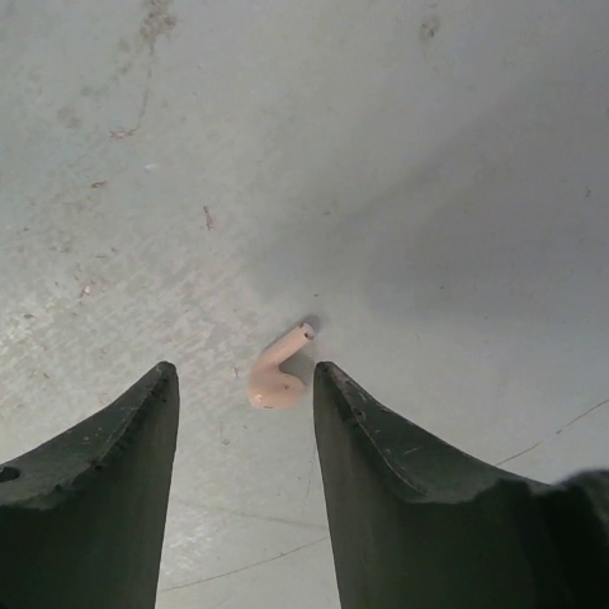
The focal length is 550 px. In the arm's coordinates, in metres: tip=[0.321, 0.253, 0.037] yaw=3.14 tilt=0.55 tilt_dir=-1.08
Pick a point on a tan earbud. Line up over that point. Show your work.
Tan earbud: pixel (275, 387)
Going straight down, the gripper lands at: (271, 324)
Offset right in the image ≈ 0.003 m
Offset up in the image ≈ -0.019 m
Image right, in the arm's axes = (cos(yaw), sin(yaw)) = (cos(3.14), sin(3.14)) = (-1.000, 0.002)
Image up, in the arm's axes = (-sin(yaw), cos(yaw)) = (-0.002, -1.000)
Move = offset right × image right + offset up × image up = 0.003 × (-1.000, 0.002) + (-0.019) × (-0.002, -1.000) = (-0.003, 0.019) m
Goal = tip + move = (0.321, 0.253) + (-0.003, 0.019) = (0.318, 0.272) m
Distance to move = √((-0.003)² + 0.019²) = 0.019 m
Lined up before the move (within 0.02 m)? 0.019 < 0.02, so yes
